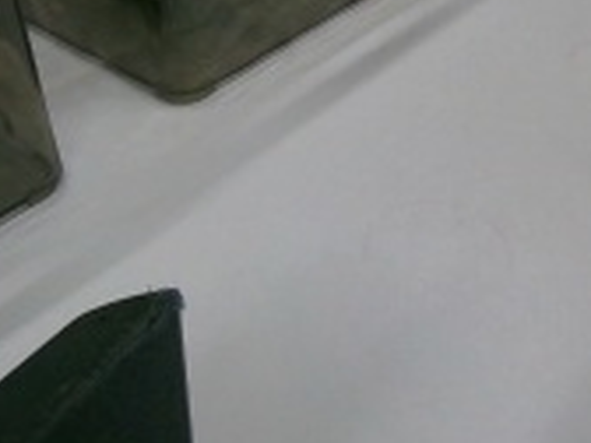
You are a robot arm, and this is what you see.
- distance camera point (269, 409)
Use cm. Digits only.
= 16.8
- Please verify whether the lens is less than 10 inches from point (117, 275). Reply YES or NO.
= YES
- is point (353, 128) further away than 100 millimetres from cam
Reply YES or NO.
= YES
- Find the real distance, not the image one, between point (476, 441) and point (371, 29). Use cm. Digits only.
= 16.9
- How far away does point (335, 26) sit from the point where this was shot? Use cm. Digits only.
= 28.2
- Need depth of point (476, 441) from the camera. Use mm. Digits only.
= 160
